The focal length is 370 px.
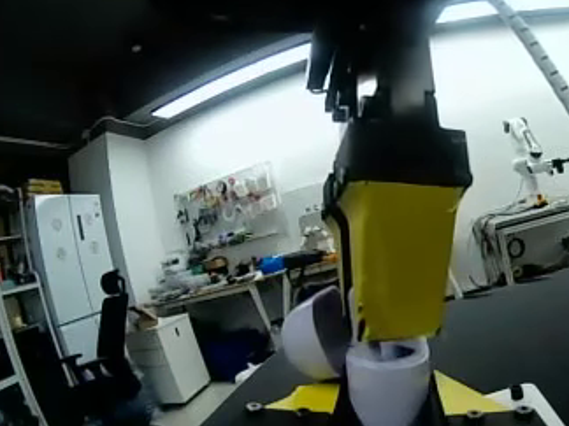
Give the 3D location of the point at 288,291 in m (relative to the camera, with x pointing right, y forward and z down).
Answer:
(0.022, 2.804, 0.598)

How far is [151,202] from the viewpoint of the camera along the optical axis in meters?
3.961

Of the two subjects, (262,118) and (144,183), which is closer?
(262,118)

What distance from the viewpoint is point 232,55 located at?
3165 mm

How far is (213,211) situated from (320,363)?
3630mm

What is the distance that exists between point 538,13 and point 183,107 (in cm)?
342.9

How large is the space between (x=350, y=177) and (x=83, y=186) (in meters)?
4.247

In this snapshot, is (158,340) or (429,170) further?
(158,340)

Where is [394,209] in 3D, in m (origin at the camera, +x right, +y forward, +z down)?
(0.022, 0.072, -0.001)

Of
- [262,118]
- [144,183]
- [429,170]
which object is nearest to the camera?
[429,170]

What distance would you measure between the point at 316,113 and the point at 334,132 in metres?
0.260

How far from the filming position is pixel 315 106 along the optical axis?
10.810 ft

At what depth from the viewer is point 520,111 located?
8.253 feet

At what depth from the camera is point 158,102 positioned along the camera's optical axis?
350.5 cm

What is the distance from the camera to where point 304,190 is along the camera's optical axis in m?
3.286

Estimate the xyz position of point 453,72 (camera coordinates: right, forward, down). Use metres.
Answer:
(1.366, 2.761, -1.234)

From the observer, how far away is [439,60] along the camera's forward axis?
111.02 inches

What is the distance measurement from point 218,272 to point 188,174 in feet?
3.574

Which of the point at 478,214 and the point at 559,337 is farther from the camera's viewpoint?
the point at 478,214

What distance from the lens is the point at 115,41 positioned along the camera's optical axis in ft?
10.516

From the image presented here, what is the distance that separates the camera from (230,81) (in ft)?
10.434

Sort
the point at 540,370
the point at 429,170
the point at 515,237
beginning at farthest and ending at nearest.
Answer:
the point at 515,237, the point at 540,370, the point at 429,170

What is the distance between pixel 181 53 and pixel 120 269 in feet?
6.976
